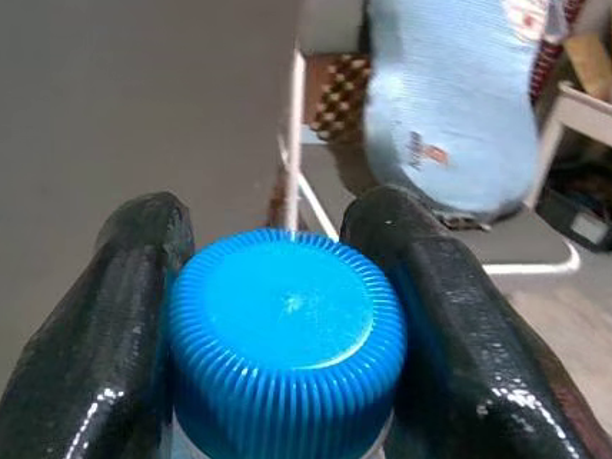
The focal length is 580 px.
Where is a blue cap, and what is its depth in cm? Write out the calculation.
Location: (289, 328)
Endpoints: (173, 356), (403, 356)
Size in pixels = 403 - 173 = 230 px
Physical size: about 2.7 cm
Distance from the camera = focal length * physical size / size in pixels = 580 * 2.7 / 230 = 6.8 cm
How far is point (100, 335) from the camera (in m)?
0.062
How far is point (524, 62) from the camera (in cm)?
93.6
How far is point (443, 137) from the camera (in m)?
0.872
